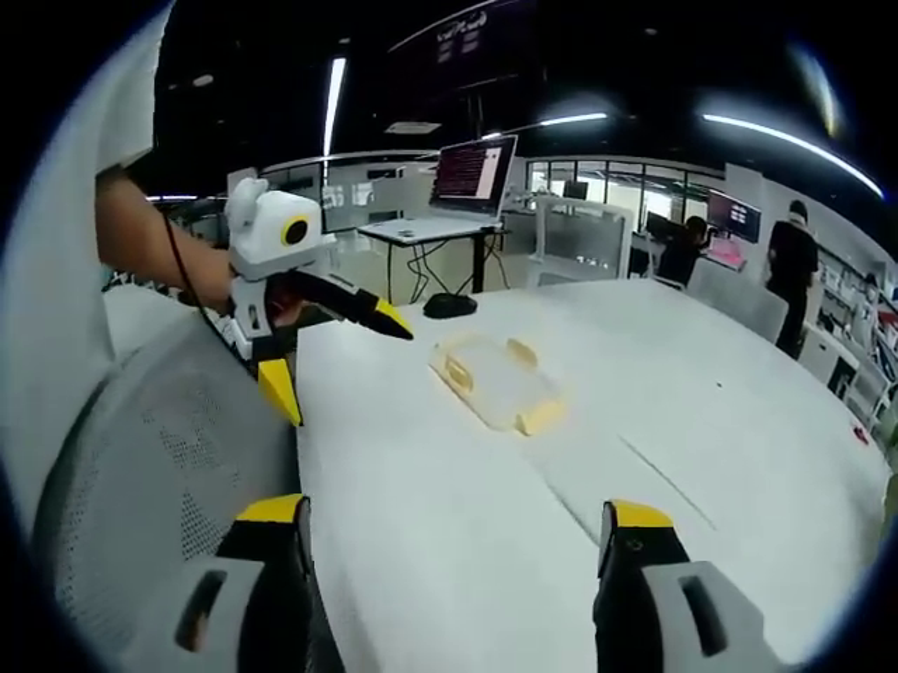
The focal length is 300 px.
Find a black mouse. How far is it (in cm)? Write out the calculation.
Location: (444, 304)
Edges: (424, 306), (476, 306)
Span in pixels = 476 - 424 = 52 px
Actual span ~ 9.9 cm
Distance from the camera = focal length * actual span / span in pixels = 300 * 9.9 / 52 = 57.1 cm
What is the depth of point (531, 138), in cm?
448.6
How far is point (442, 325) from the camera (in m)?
0.514
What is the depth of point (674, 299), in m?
0.733
